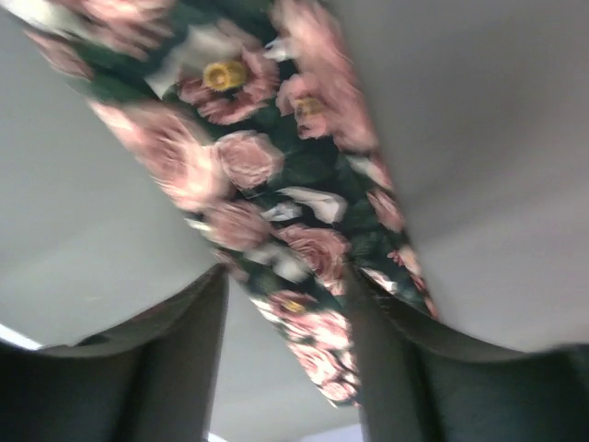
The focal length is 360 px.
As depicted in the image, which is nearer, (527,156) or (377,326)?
(377,326)

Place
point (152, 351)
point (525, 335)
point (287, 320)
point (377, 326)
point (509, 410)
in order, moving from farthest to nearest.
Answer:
point (525, 335) > point (287, 320) > point (377, 326) > point (152, 351) > point (509, 410)

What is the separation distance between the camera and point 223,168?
11.2 centimetres

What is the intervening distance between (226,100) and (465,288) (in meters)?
0.133

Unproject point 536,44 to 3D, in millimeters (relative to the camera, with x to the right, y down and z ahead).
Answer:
(66, -49, 97)

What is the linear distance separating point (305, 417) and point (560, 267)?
0.184 metres

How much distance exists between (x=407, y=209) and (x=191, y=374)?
9.1cm

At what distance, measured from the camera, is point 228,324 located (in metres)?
0.175

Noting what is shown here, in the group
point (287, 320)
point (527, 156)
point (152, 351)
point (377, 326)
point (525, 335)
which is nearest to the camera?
point (152, 351)

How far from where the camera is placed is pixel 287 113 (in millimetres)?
102

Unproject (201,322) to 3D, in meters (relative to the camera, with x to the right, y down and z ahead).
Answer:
(-0.028, 0.029, 0.108)

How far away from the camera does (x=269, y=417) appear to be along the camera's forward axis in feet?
0.813

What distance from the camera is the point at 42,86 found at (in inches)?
3.94

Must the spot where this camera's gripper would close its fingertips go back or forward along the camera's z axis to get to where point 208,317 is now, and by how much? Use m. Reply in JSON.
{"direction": "back", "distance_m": 0.032}

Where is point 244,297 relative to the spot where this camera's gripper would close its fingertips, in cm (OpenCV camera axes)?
(-1.9, 1.3, 1.4)

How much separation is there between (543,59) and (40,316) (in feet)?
0.721

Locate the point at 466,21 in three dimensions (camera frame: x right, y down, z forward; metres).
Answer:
(0.045, -0.053, 0.093)

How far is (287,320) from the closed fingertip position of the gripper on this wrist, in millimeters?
28

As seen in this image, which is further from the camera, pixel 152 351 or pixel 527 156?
pixel 527 156

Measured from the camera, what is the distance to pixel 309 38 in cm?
9.0

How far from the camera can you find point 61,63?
0.302 feet

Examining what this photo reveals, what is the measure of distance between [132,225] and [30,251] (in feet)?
0.150

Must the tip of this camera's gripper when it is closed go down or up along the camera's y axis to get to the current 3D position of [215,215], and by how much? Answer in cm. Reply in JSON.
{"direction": "up", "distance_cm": 2.3}

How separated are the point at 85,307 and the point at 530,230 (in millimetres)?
195

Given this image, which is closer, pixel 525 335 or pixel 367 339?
pixel 367 339

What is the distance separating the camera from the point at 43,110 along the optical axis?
0.344ft

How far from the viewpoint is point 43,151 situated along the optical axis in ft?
0.371
